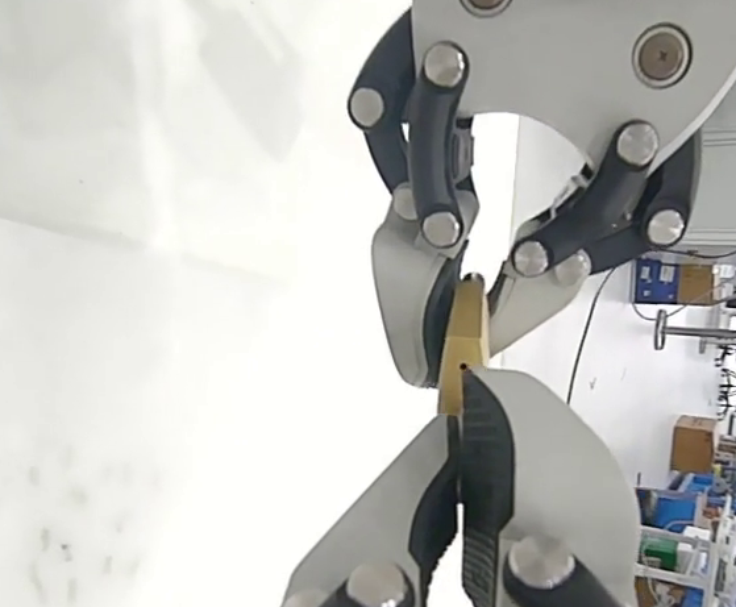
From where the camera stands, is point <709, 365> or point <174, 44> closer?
Point <174, 44>, it seems.
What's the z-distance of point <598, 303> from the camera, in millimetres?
I'd say 3510 mm.
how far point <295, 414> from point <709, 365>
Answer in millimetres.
Estimated: 7296 mm.
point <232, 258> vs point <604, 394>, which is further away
I think point <604, 394>.
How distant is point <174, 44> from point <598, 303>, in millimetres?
About 3532 mm, straight-line.
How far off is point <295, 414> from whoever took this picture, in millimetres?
Roughly 332 mm from the viewpoint.
